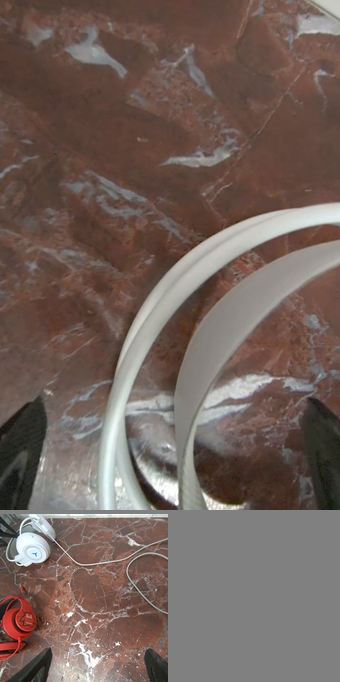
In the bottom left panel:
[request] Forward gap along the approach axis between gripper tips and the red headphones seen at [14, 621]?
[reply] Around 5.1 inches.
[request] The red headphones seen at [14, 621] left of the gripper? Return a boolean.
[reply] True
